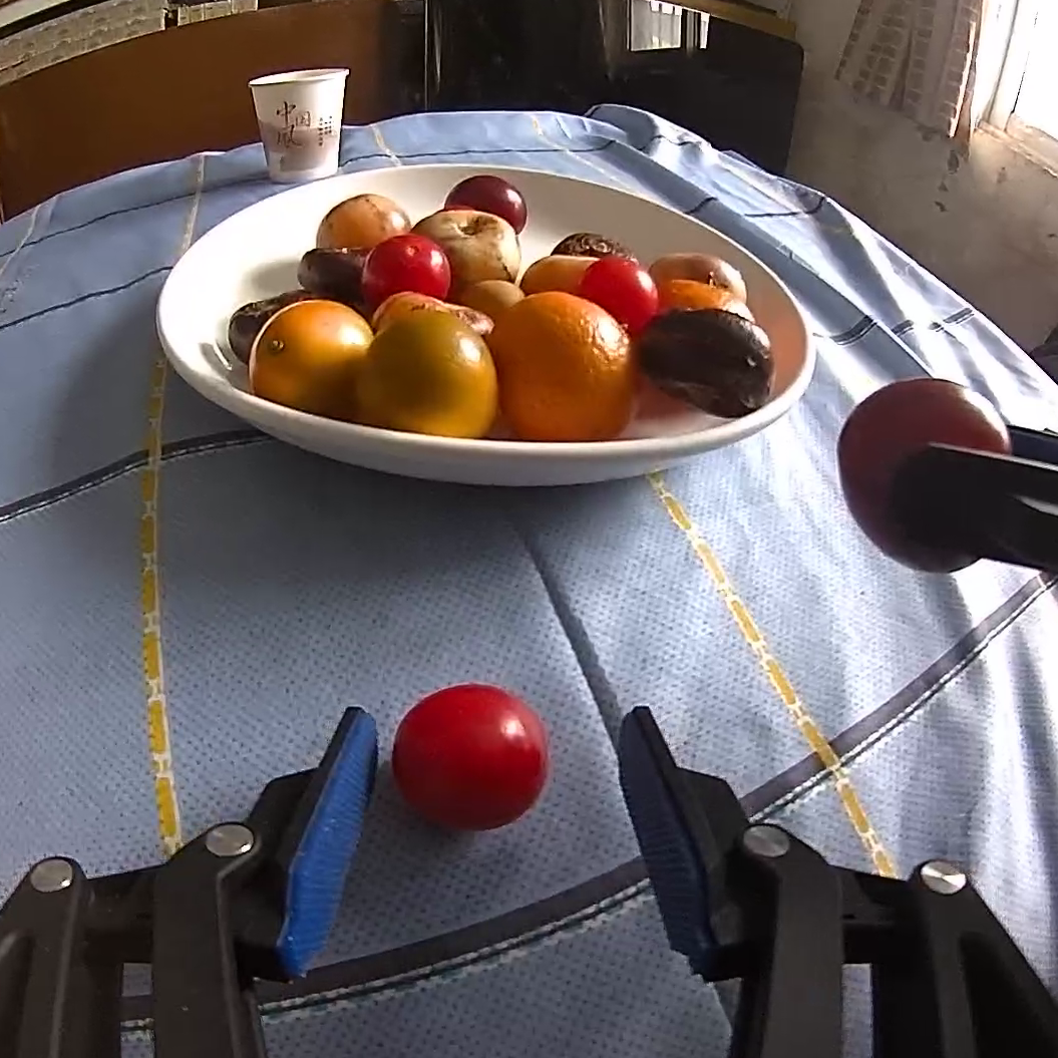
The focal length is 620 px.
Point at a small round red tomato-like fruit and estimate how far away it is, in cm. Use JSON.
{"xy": [470, 756], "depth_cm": 11.0}
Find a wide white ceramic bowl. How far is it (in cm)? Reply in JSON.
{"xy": [736, 433], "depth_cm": 15.5}
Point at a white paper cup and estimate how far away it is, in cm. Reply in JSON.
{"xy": [297, 124], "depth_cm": 33.1}
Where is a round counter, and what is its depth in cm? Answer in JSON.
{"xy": [325, 594], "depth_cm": 15.8}
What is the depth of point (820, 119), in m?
1.107
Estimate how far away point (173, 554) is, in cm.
16.2
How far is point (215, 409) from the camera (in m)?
0.199
